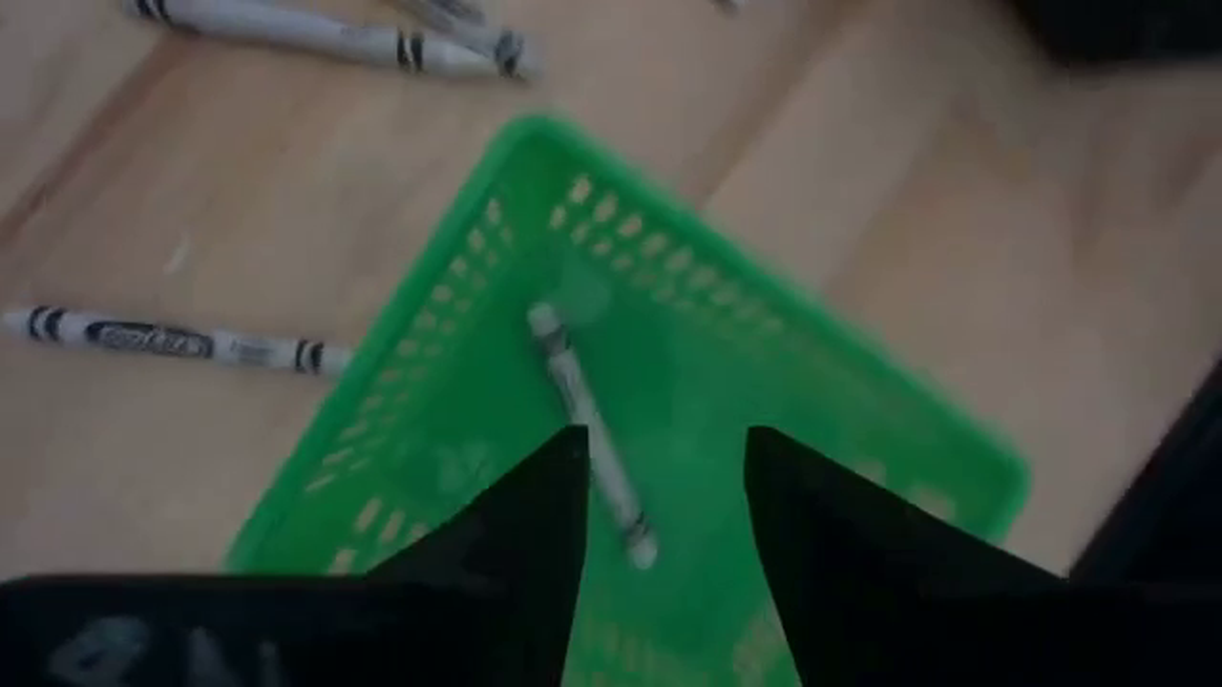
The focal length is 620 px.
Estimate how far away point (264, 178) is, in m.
0.163
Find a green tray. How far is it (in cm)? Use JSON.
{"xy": [715, 353], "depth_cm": 18.9}
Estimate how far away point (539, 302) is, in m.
0.176
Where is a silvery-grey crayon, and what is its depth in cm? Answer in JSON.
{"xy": [86, 331], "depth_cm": 15.4}
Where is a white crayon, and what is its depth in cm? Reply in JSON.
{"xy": [548, 331], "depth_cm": 17.3}
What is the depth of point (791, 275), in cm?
19.7
